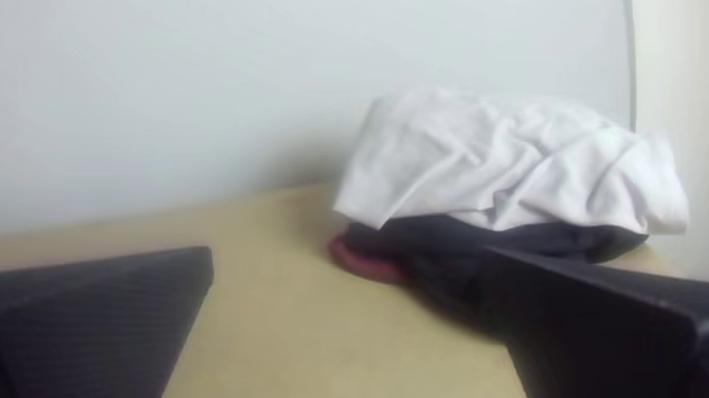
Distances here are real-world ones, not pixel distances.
Distance between point (259, 72) and point (230, 166) please
163 mm
I want to know how far the white cloth @ (515, 164) is from the camera.
325 mm
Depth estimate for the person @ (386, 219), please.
No person in view
is the camera less than 400 mm away from point (136, 56)
No
